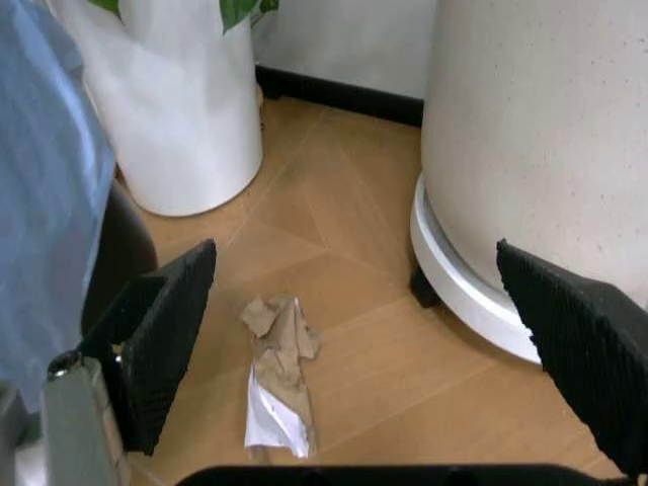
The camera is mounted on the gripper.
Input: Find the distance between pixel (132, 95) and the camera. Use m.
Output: Roughly 0.615 m.
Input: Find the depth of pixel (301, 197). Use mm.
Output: Roughly 798 mm.
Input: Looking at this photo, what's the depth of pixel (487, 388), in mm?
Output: Roughly 510 mm.
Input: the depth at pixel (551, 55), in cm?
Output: Roughly 30.5 cm.
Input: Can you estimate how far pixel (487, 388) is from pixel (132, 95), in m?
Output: Roughly 0.731 m.
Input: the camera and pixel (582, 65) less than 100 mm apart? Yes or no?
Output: No.
